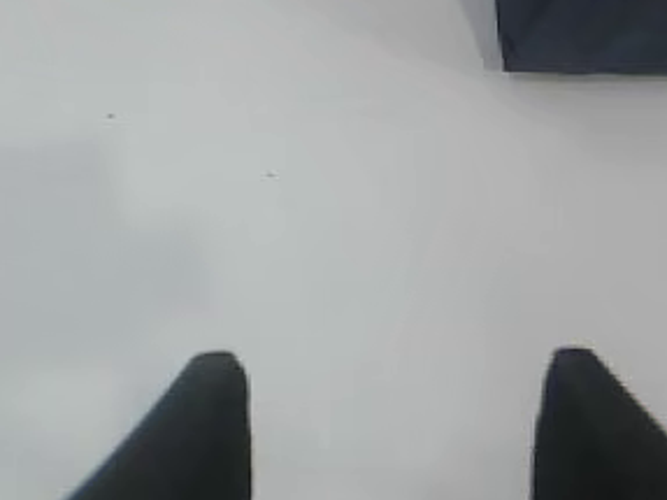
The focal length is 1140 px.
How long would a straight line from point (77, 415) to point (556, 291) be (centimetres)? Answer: approximately 15.3 cm
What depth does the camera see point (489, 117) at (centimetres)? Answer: approximately 39.2 cm
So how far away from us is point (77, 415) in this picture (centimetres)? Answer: approximately 34.8 cm
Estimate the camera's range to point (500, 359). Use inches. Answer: approximately 14.2 in
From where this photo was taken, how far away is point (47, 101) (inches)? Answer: approximately 15.2 in
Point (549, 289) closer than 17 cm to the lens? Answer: no
